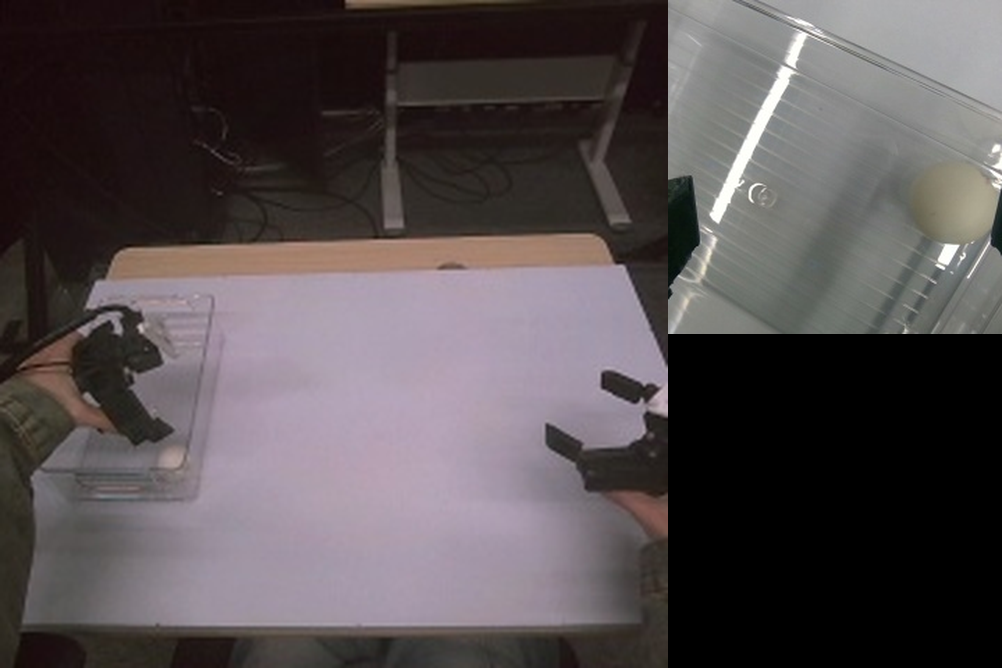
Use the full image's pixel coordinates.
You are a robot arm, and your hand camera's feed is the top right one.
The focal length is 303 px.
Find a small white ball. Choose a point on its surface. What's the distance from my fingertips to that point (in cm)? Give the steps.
Where the fingertips would meet: at (843, 187), depth ≈ 11.4 cm
Small white ball: at (949, 202), depth ≈ 17.6 cm
Forward = object depth - fingertip depth = 17.6 - 11.4 = 6.2 cm
Right of the fingertips ≈ 6.7 cm
Down from the fingertips ≈ 1.3 cm
Distance = sqrt(forward^2 + right^2 + down^2) = sqrt(6.2^2 + 6.7^2 + 1.3^2) = 9.2 cm
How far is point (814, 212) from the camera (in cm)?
18.8
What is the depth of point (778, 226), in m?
0.192
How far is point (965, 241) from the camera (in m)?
0.175
